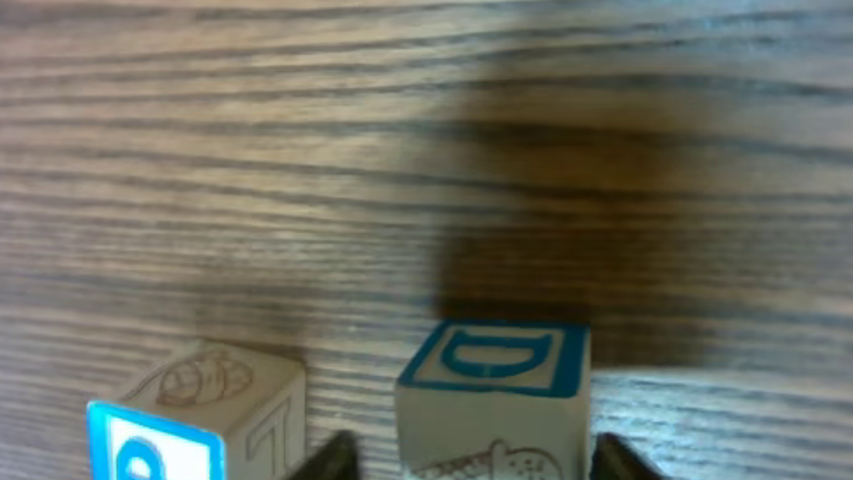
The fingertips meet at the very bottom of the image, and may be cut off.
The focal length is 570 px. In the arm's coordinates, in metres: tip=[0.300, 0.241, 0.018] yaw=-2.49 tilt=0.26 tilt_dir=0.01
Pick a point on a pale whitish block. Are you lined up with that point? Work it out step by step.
Pale whitish block: pixel (496, 380)
Going straight down, the gripper lands at: (471, 463)
Error right in the image ≈ 0.004 m
Error up in the image ≈ 0.015 m
Image right, in the arm's axes = (cos(yaw), sin(yaw)) = (cos(-2.49), sin(-2.49)) = (-0.795, -0.606)
Image up, in the arm's axes = (-sin(yaw), cos(yaw)) = (0.606, -0.795)
Move = error right * image right + error up * image up = 0.004 * (-0.795, -0.606) + 0.015 * (0.606, -0.795) = (0.006, -0.014) m
New position = tip + move = (0.300, 0.241) + (0.006, -0.014) = (0.306, 0.227) m
Length of the move = sqrt(0.006^2 + (-0.014)^2) = 0.015 m
Lined up (within 0.02 m)? 0.015 < 0.02, so yes
